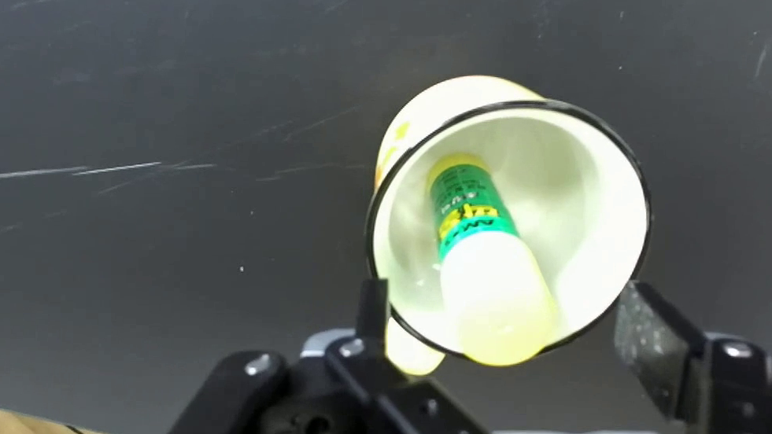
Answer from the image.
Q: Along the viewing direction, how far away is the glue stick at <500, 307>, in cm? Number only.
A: 17.4
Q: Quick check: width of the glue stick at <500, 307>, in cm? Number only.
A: 2.8
